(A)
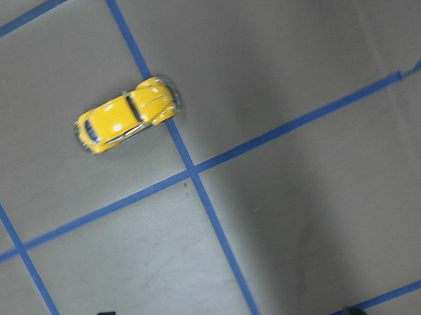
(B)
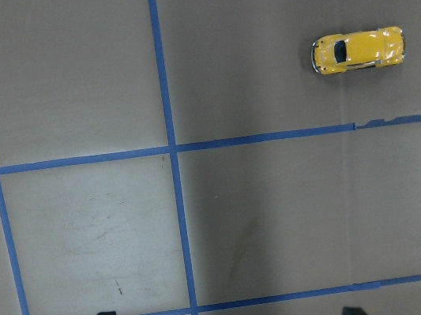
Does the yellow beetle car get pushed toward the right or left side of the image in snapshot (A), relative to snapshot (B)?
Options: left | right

left

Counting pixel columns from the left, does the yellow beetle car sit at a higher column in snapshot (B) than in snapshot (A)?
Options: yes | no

yes

